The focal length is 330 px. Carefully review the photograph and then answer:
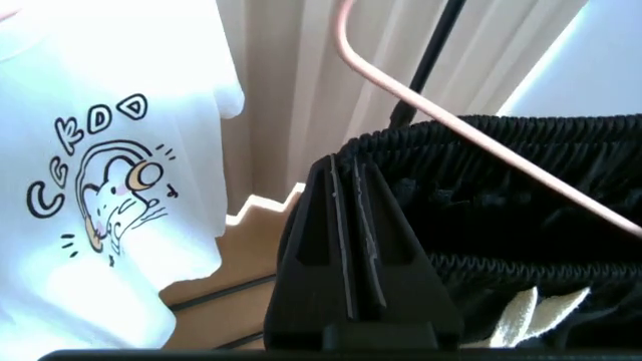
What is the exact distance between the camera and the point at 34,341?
1.108 feet

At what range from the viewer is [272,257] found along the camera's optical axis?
3.891ft

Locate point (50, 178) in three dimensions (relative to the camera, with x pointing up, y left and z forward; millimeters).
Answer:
(4, 261, 312)

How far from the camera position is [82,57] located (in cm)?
31.0

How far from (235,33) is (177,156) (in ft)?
1.221

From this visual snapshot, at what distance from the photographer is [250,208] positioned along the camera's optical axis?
129.5cm

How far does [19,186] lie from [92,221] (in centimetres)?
11.8

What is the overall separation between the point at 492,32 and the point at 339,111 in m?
0.561

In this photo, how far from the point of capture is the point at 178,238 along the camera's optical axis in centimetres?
61.7

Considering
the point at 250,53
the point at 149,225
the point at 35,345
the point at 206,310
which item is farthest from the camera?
the point at 206,310

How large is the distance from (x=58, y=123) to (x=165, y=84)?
0.458 ft

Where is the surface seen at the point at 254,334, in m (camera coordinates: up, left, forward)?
(-0.470, 0.200, 1.001)

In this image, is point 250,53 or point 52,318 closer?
point 52,318

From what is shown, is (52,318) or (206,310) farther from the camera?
(206,310)

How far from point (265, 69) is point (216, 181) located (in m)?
0.344

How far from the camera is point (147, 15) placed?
36.2 cm

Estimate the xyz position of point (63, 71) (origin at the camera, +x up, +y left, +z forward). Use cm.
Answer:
(10.4, 23.8, 29.8)

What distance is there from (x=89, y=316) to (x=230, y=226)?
80.7 cm

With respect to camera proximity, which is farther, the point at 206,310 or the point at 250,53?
the point at 206,310

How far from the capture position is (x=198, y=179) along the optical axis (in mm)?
584

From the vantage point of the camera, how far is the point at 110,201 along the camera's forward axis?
0.441 meters

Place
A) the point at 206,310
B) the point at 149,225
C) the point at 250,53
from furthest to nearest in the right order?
the point at 206,310 > the point at 250,53 > the point at 149,225

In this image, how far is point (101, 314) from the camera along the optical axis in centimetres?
44.9
